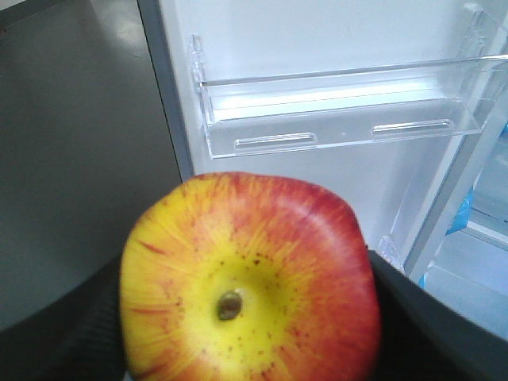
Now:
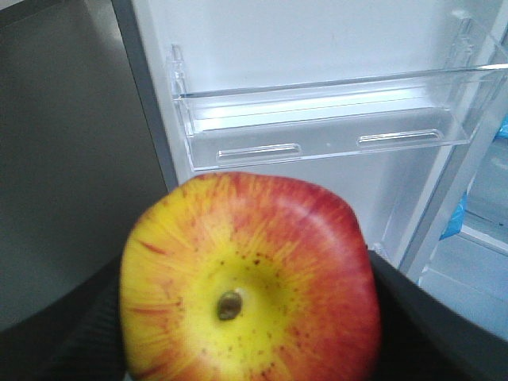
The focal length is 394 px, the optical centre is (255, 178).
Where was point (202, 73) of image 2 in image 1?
[221, 63]
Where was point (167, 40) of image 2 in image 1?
[189, 32]
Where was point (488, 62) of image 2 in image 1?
[500, 52]
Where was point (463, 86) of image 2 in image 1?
[475, 77]
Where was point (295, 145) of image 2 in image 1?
[311, 134]
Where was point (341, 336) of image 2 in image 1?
on the gripper
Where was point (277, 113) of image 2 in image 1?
[292, 104]
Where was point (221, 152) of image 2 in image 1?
[238, 141]
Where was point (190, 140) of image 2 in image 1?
[210, 129]
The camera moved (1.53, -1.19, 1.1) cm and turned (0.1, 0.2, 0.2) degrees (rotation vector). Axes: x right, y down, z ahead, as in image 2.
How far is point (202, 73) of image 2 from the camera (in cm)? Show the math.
Match in image 1: (221, 63)
Lens distortion: small
With the camera's turn undone = (221, 63) rotated by (-0.1, -0.2, -0.2) degrees = (219, 64)
Parallax in x = 219 − 202 = 17 px
Pixels from centre = 219 − 255 = -36 px
Depth = (focal length × move right − pixels from centre × move ahead) / parallax = (394 × 1.53 − (-36) × 1.1) / 17 = (602.82 − (-39.6)) / 17 = 642.42 / 17 = 37.8 cm
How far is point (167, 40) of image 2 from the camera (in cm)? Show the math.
Match in image 1: (189, 32)
Lens distortion: small
With the camera's turn undone = (189, 32) rotated by (-0.1, -0.2, -0.2) degrees = (187, 33)
Parallax in x = 187 − 167 = 20 px
Pixels from centre = 187 − 255 = -68 px
Depth = (focal length × move right − pixels from centre × move ahead) / parallax = (394 × 1.53 − (-68) × 1.1) / 20 = (602.82 − (-74.8)) / 20 = 677.62 / 20 = 33.9 cm
